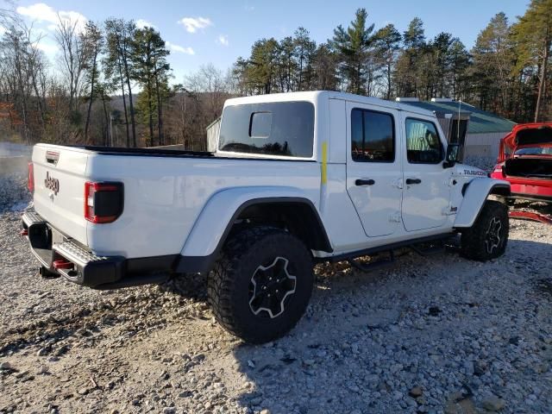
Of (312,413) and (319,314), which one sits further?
(319,314)

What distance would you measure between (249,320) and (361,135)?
2002 mm

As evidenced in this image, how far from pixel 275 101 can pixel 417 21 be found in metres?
57.9

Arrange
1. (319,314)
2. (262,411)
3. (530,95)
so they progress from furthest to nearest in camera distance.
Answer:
1. (530,95)
2. (319,314)
3. (262,411)

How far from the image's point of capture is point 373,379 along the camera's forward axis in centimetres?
288

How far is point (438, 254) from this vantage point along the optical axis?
19.4 ft

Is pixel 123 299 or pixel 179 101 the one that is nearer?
pixel 123 299

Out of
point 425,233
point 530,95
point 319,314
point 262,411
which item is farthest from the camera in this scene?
point 530,95

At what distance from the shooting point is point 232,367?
9.75 ft

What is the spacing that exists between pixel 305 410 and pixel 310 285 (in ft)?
3.56

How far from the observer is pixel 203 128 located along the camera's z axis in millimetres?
47969

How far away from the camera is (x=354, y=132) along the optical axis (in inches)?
149

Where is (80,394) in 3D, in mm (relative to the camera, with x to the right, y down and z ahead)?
(-1276, 1226, 2664)

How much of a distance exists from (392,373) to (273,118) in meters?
2.49

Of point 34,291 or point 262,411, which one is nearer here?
point 262,411

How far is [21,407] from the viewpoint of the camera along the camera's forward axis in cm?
254

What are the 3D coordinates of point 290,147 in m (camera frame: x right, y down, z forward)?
(0.13, -0.55, 3.82)

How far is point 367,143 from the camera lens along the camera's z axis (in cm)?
394

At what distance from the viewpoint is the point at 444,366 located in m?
3.03

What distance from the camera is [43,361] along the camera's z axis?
3.06m

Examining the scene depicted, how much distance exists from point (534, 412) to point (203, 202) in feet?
8.25

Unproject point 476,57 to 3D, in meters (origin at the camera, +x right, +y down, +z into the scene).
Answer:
(25.28, -18.86, 51.41)

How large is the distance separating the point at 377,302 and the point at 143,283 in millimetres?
2474
